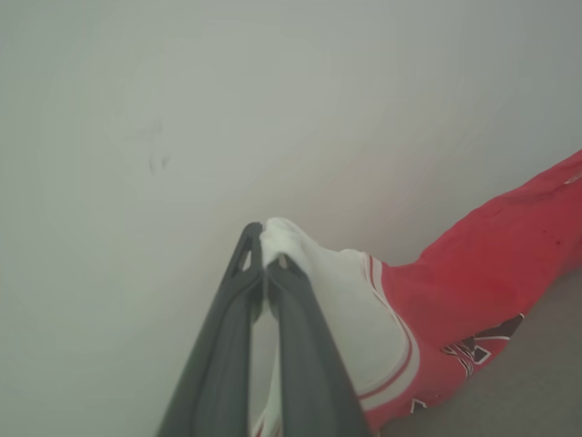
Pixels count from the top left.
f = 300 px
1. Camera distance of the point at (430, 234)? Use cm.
Approx. 44.2cm
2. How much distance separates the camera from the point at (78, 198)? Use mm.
Approx. 279mm
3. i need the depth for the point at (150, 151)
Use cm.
Approx. 29.2cm
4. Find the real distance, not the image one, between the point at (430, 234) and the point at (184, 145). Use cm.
Approx. 35.7cm
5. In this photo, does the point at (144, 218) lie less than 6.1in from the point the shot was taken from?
No
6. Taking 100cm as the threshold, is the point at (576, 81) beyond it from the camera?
No
